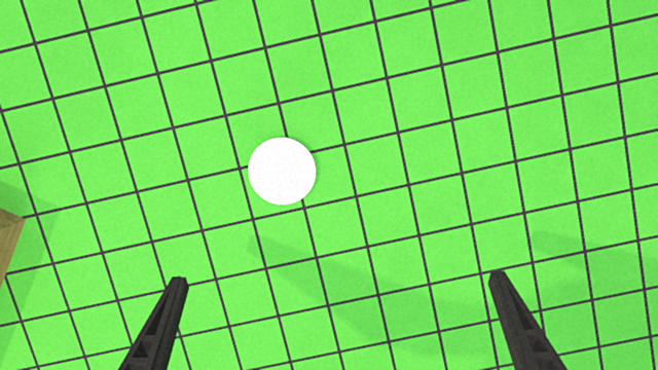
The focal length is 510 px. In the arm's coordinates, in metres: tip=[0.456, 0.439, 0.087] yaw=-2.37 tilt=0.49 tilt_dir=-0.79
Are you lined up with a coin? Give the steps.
Coin: pixel (282, 171)
Where the gripper would land: (337, 253)
Error right in the image ≈ -0.018 m
Error up in the image ≈ 0.030 m
Image right, in the arm's axes = (cos(yaw), sin(yaw)) = (cos(-2.37), sin(-2.37)) = (-0.717, -0.697)
Image up, in the arm's axes = (-sin(yaw), cos(yaw)) = (0.697, -0.717)
Move = error right * image right + error up * image up = -0.018 * (-0.717, -0.697) + 0.030 * (0.697, -0.717) = (0.034, -0.009) m
Goal = tip + move = (0.456, 0.439) + (0.034, -0.009) = (0.490, 0.430) m
Length of the move = sqrt(0.034^2 + (-0.009)^2) = 0.035 m
Lined up (within 0.02 m)? 0.035 >= 0.02, so no
